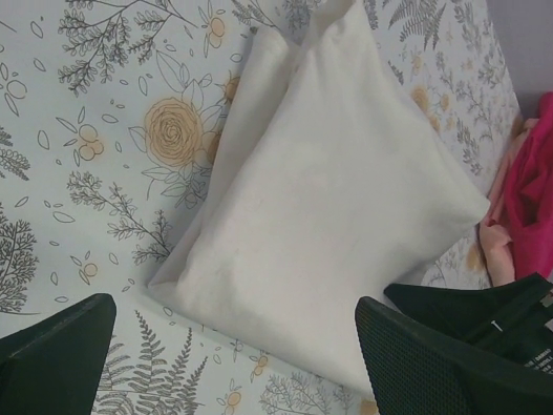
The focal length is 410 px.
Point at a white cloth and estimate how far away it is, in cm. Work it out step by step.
Pixel: (338, 193)
Edges: (270, 351), (392, 75)
Apparent span = √((392 − 270)² + (351 − 75)²) = 302 px
True span ≈ 21.6 cm
Depth = focal length × true span / apparent span = 410 × 21.6 / 302 = 29.3 cm
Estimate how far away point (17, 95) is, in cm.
18.8
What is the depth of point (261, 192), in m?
0.241
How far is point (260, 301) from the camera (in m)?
0.263
